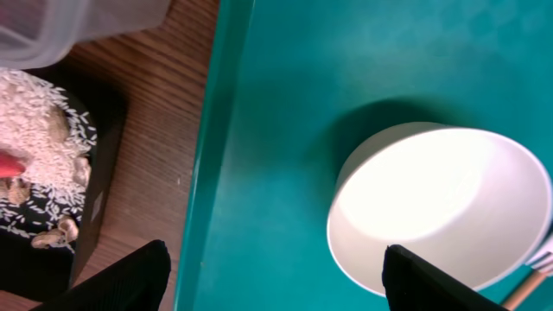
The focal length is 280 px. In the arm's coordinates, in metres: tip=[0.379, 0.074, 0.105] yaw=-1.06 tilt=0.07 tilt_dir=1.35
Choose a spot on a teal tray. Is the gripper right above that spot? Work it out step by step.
Teal tray: at (333, 69)
Spot straight below the gripper: (284, 142)
Offset right in the image ≈ 0.030 m
Offset up in the image ≈ 0.049 m
Image right, in the arm's axes = (cos(yaw), sin(yaw)) = (cos(-1.06), sin(-1.06)) = (0.489, -0.872)
Image up, in the arm's axes = (-sin(yaw), cos(yaw)) = (0.872, 0.489)
Move = offset right × image right + offset up × image up = 0.030 × (0.489, -0.872) + 0.049 × (0.872, 0.489) = (0.057, -0.002) m
Goal = tip + move = (0.379, 0.074) + (0.057, -0.002) = (0.436, 0.072) m
Length of the move = √(0.057² + (-0.002)²) = 0.057 m
Lined up (within 0.02 m)? 0.057 ≥ 0.02, so no
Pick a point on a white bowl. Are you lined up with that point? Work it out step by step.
White bowl: at (444, 193)
Spot straight below the gripper: (284, 142)
Offset right in the image ≈ 0.112 m
Offset up in the image ≈ -0.031 m
Image right, in the arm's axes = (cos(yaw), sin(yaw)) = (cos(-1.06), sin(-1.06)) = (0.489, -0.872)
Image up, in the arm's axes = (-sin(yaw), cos(yaw)) = (0.872, 0.489)
Move = offset right × image right + offset up × image up = 0.112 × (0.489, -0.872) + (-0.031) × (0.872, 0.489) = (0.028, -0.113) m
Goal = tip + move = (0.379, 0.074) + (0.028, -0.113) = (0.407, -0.039) m
Length of the move = √(0.028² + (-0.113)²) = 0.116 m
Lined up (within 0.02 m)? 0.116 ≥ 0.02, so no
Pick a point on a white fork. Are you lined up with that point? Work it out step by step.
White fork: at (540, 262)
Spot straight below the gripper: (284, 142)
Offset right in the image ≈ 0.200 m
Offset up in the image ≈ -0.091 m
Image right, in the arm's axes = (cos(yaw), sin(yaw)) = (cos(-1.06), sin(-1.06)) = (0.489, -0.872)
Image up, in the arm's axes = (-sin(yaw), cos(yaw)) = (0.872, 0.489)
Move = offset right × image right + offset up × image up = 0.200 × (0.489, -0.872) + (-0.091) × (0.872, 0.489) = (0.018, -0.219) m
Goal = tip + move = (0.379, 0.074) + (0.018, -0.219) = (0.397, -0.145) m
Length of the move = √(0.018² + (-0.219)²) = 0.220 m
Lined up (within 0.02 m)? 0.220 ≥ 0.02, so no
